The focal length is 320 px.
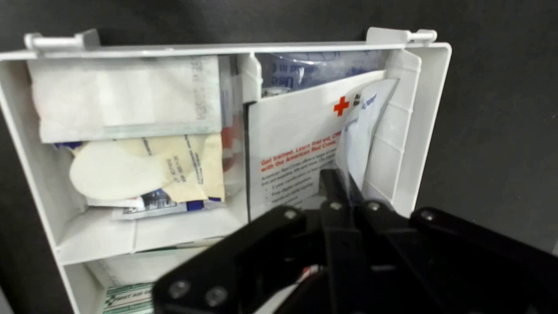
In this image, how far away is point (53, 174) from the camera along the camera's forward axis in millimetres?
162

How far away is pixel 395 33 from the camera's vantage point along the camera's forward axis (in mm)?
183

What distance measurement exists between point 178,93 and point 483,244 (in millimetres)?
139

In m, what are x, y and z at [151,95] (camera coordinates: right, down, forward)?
(-0.061, -0.030, 0.153)

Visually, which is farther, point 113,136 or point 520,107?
point 520,107

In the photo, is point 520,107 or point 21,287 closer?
point 21,287

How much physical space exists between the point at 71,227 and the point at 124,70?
0.310 ft

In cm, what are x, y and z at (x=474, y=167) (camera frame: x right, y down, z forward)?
(18.2, 1.0, 29.9)

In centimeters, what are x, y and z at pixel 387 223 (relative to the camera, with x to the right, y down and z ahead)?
(3.9, 2.4, 11.4)

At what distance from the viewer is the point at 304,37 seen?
200mm

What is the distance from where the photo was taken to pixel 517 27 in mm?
247

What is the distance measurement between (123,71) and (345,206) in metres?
0.116

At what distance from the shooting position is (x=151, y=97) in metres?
0.153

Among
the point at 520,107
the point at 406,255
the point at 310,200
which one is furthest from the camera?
the point at 520,107

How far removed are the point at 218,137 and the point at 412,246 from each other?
10.9 centimetres

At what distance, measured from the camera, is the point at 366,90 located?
0.184 m

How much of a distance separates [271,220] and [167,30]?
12.5 cm

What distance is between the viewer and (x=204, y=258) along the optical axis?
0.310ft

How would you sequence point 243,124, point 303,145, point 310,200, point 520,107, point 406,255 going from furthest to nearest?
point 520,107 > point 310,200 > point 303,145 > point 243,124 > point 406,255

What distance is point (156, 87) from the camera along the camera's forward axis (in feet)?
0.499

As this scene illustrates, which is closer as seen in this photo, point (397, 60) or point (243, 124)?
point (243, 124)

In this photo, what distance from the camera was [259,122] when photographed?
0.486ft

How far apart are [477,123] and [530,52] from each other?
0.068 meters
